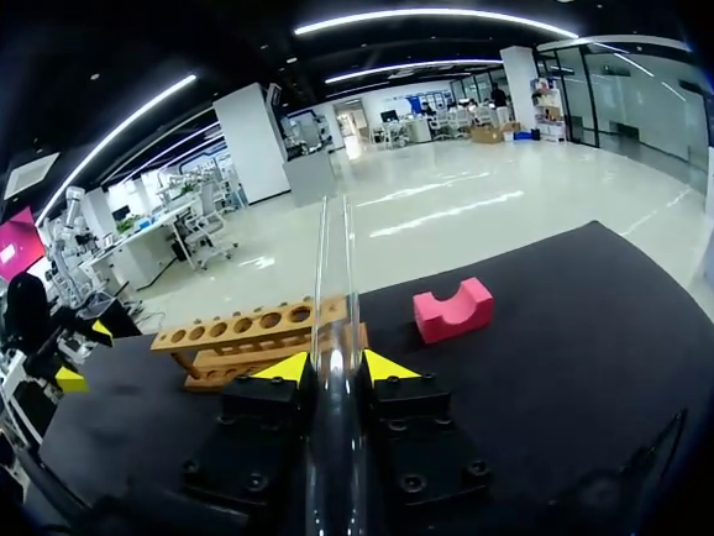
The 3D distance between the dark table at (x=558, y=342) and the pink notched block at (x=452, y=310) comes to 131 mm.
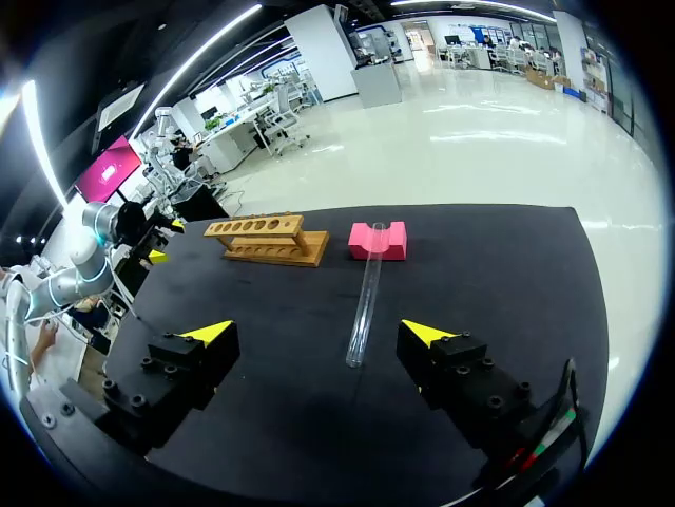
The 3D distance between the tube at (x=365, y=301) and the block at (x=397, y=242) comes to 90 mm.
